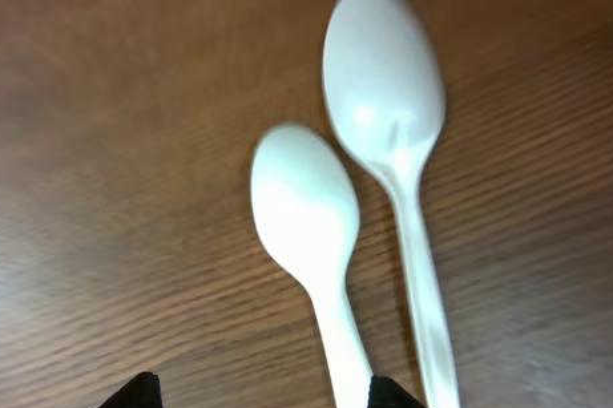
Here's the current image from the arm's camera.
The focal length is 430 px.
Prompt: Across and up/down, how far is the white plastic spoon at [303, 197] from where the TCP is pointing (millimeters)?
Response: right by 13 mm and up by 24 mm

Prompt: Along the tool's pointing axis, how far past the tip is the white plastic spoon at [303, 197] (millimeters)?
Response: 64 mm

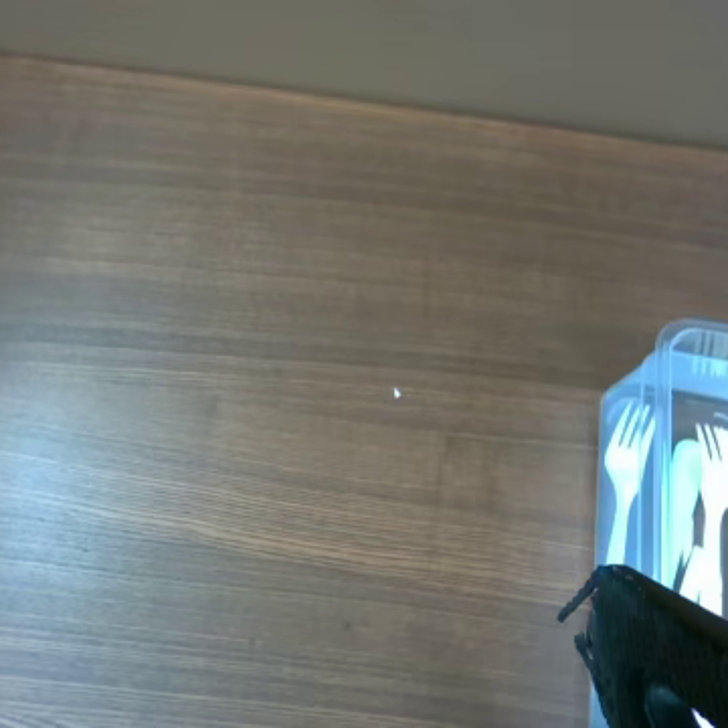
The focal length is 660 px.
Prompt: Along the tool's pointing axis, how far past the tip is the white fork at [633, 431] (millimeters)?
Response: 327 mm

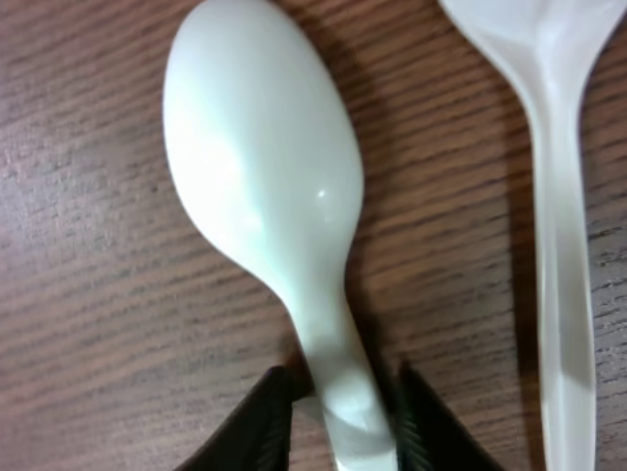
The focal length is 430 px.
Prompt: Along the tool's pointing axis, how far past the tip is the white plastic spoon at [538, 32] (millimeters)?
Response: 7 mm

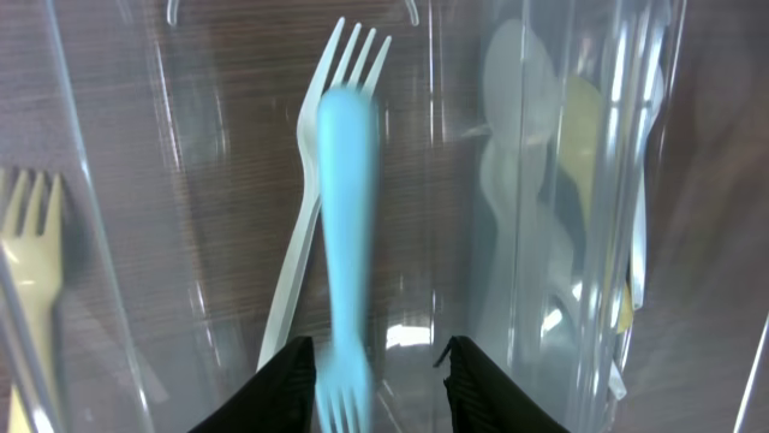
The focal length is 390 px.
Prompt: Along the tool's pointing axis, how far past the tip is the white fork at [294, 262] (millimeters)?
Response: 87 mm

